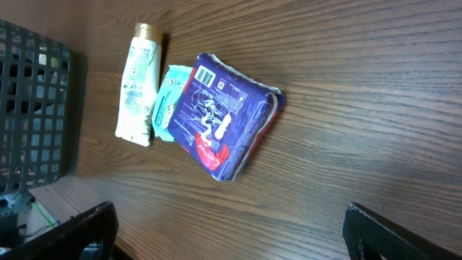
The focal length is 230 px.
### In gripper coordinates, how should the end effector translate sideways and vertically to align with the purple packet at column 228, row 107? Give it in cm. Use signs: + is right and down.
[-0.2, 2.1]

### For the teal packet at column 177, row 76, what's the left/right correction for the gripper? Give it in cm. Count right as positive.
-8.6

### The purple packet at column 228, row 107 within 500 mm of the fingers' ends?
yes

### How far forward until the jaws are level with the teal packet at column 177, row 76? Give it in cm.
30.8

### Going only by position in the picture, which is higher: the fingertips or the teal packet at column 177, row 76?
the teal packet at column 177, row 76

